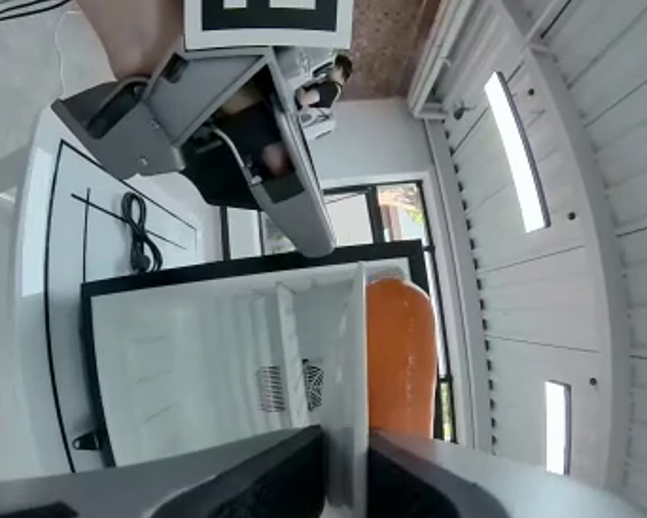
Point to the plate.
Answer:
[339, 373]

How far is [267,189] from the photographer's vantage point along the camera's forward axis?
16.6cm

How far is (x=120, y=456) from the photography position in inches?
11.72

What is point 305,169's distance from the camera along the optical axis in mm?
163

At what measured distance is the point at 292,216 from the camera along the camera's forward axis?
18.0 cm

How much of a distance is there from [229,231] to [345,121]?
6.704ft

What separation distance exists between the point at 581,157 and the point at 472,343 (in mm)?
2316

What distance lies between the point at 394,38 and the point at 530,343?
337.2cm

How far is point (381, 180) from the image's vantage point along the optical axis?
3.538 m

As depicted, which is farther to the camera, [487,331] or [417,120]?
[417,120]

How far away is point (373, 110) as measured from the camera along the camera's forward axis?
360.6 cm

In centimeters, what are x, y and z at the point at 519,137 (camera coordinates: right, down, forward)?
(127.7, -83.5, 160.5)

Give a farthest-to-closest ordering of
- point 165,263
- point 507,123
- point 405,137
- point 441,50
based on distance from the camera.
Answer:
point 405,137, point 441,50, point 507,123, point 165,263

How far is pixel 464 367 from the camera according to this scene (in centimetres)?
307.5

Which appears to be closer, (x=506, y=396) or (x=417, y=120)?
(x=506, y=396)

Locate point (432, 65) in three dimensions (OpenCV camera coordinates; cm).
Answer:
(112.5, -208.7, 265.3)

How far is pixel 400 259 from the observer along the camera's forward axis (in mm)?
334

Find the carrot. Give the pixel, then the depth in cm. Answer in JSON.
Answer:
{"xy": [400, 358], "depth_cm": 12.0}

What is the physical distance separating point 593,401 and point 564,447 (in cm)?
43.3
